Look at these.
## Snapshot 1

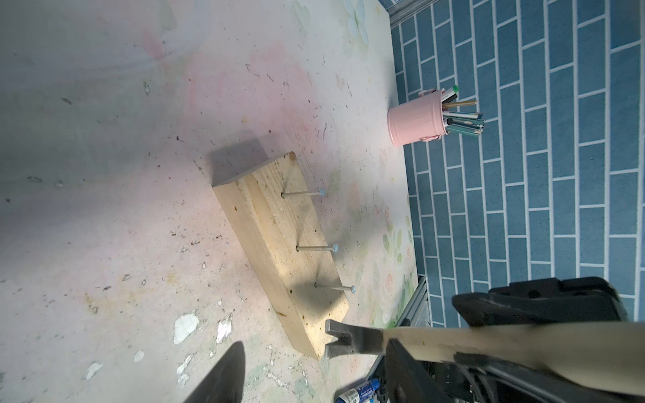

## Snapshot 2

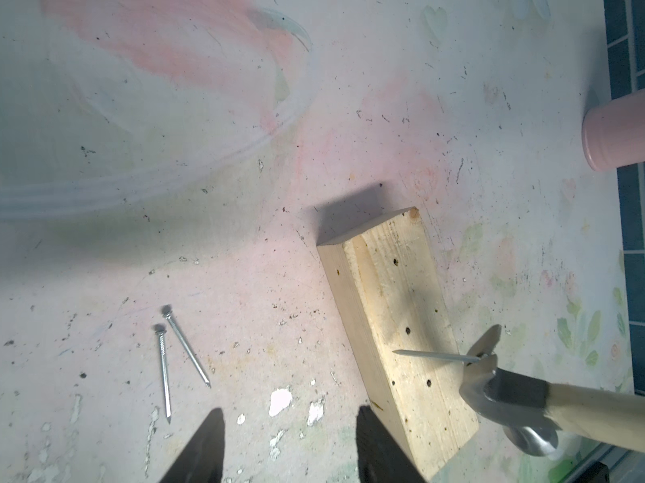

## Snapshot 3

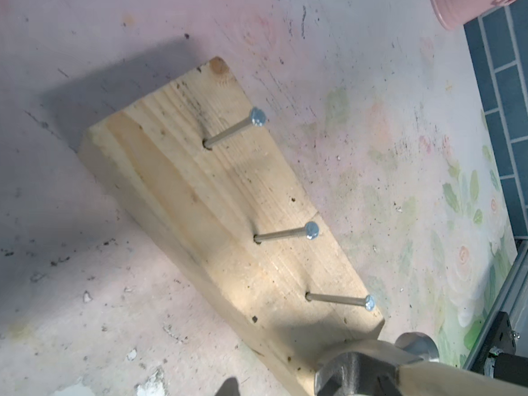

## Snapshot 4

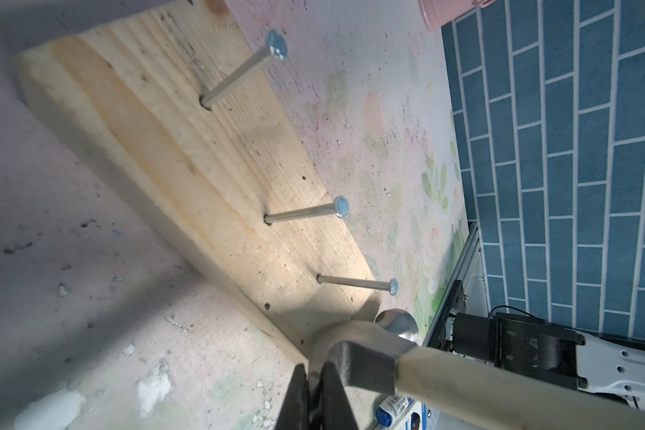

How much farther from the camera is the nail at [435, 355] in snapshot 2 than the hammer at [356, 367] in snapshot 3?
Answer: 47 mm
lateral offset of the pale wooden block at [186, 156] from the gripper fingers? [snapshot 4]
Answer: 49 mm to the left
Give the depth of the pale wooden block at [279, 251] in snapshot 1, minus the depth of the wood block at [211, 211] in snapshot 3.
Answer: 62 mm
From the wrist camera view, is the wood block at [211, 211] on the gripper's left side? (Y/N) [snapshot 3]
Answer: Y
